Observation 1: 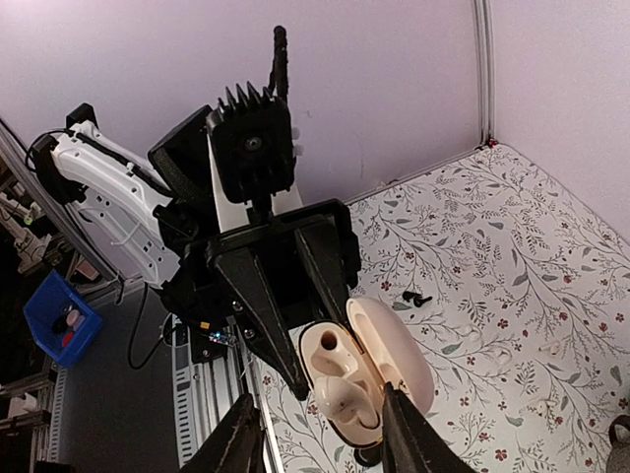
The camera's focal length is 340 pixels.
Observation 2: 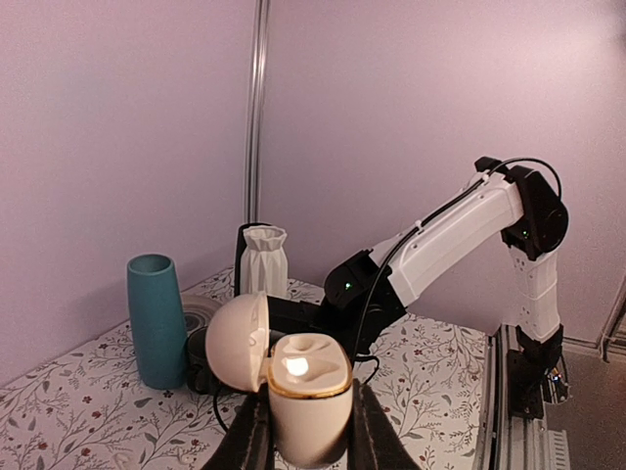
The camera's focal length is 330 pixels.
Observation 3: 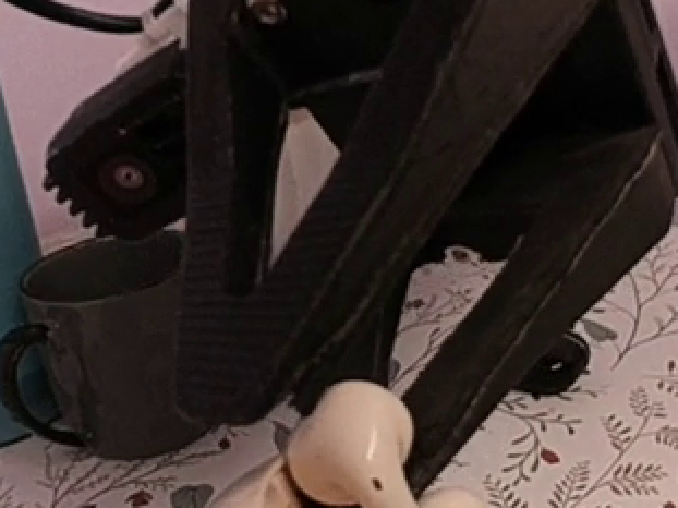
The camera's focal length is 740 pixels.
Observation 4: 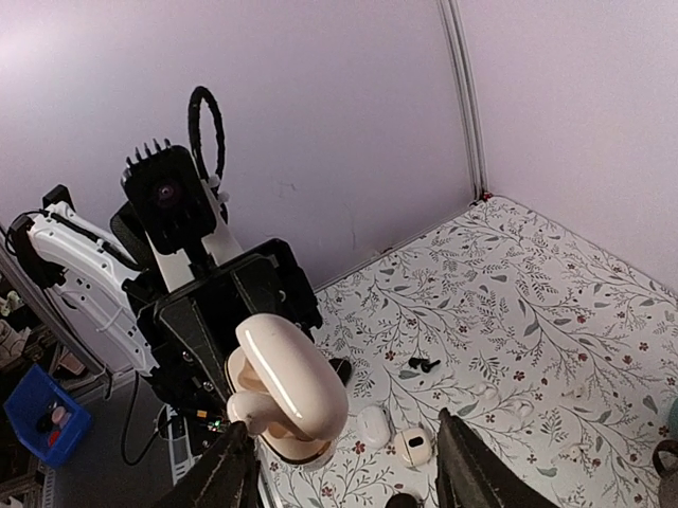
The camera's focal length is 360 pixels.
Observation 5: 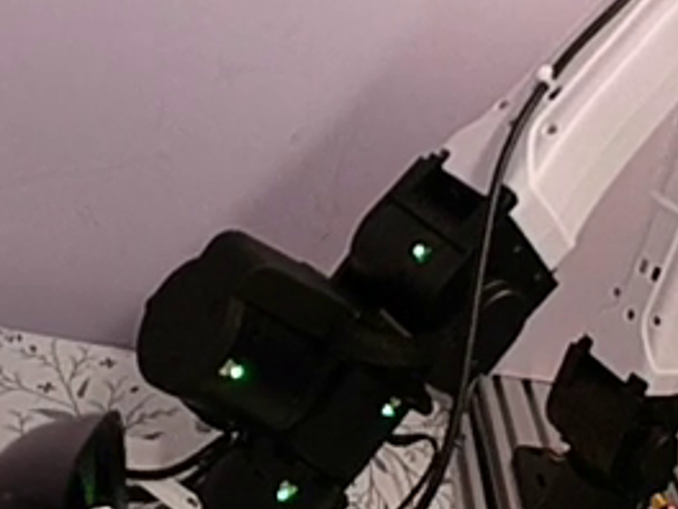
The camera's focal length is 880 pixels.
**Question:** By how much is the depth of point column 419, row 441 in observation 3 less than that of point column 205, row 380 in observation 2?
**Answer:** 35.7cm

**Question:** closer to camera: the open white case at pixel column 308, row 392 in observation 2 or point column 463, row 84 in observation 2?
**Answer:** the open white case at pixel column 308, row 392 in observation 2

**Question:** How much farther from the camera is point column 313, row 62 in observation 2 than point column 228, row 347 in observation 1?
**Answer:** 22.3cm

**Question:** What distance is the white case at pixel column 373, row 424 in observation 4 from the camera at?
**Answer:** 45.0cm

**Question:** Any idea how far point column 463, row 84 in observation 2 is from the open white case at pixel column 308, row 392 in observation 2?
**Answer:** 74.2cm

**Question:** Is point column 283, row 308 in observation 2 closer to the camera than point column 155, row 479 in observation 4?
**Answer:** yep

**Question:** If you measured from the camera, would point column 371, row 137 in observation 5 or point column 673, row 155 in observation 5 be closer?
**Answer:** point column 673, row 155 in observation 5

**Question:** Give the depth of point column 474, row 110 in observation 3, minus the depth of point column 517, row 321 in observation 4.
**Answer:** -44.7cm

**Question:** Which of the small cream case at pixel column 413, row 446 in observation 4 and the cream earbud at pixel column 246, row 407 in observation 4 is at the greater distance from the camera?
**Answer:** the small cream case

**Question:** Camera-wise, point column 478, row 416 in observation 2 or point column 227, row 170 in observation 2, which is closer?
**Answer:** point column 478, row 416 in observation 2

